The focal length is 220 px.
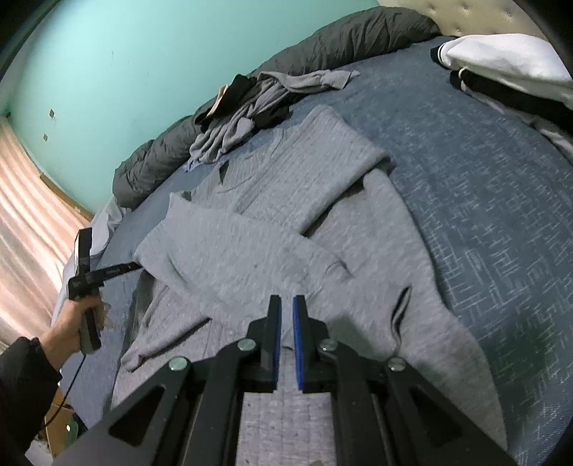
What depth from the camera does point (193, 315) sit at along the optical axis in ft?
0.748

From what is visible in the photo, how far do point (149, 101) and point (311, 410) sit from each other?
152.9 cm

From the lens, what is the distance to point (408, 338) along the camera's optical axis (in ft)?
0.321

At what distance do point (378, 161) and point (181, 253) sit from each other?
12.25 inches

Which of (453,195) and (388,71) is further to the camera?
(388,71)

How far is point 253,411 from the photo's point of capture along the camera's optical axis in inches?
5.19

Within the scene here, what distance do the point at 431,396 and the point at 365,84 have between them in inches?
23.97

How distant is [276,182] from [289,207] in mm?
72

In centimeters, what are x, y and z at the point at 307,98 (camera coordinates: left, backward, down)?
(-6.7, -55.4, -44.6)

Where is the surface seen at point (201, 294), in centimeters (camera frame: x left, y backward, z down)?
(10.0, -24.4, 5.7)

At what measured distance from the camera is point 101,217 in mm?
1142

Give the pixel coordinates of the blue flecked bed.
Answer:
(484, 180)

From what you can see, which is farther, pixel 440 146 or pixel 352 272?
pixel 440 146

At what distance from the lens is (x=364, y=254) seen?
158mm

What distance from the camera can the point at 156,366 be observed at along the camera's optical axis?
22.0 cm

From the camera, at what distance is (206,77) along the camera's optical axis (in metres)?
0.878

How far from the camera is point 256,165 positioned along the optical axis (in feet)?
1.303
